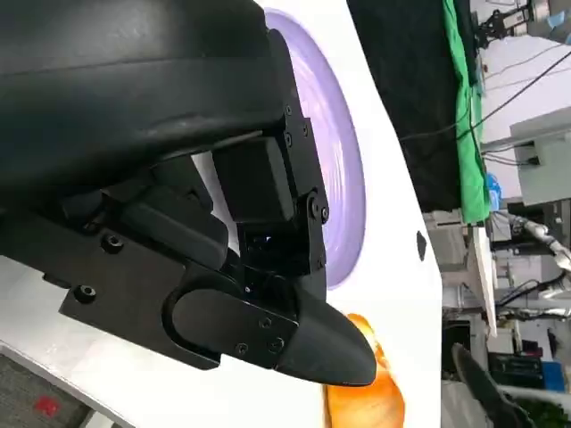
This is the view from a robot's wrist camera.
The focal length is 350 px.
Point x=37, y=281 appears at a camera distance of 11.8 centimetres.
